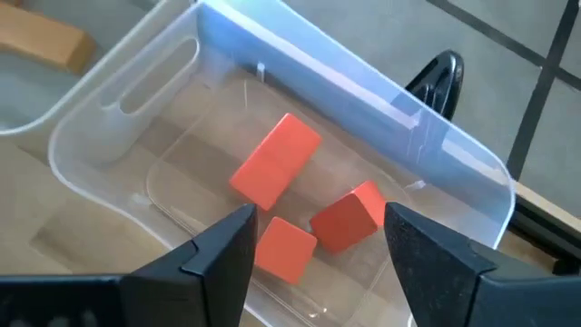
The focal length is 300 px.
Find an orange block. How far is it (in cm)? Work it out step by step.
Location: (260, 180)
Endpoints: (247, 197), (305, 124)
Size in pixels = sqrt((305 - 247)^2 + (197 - 124)^2) = 93 px
Actual size ≈ 6.1 cm
Depth = focal length * actual size / size in pixels = 300 * 6.1 / 93 = 19.7 cm
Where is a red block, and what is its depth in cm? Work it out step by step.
Location: (287, 244)
Endpoints: (272, 274), (297, 227)
Size in pixels = sqrt((297 - 272)^2 + (274 - 227)^2) = 53 px
Actual size ≈ 3.0 cm
Depth = focal length * actual size / size in pixels = 300 * 3.0 / 53 = 17.0 cm
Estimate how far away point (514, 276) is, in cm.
5.7
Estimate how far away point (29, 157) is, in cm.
19.6
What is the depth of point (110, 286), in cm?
3.5
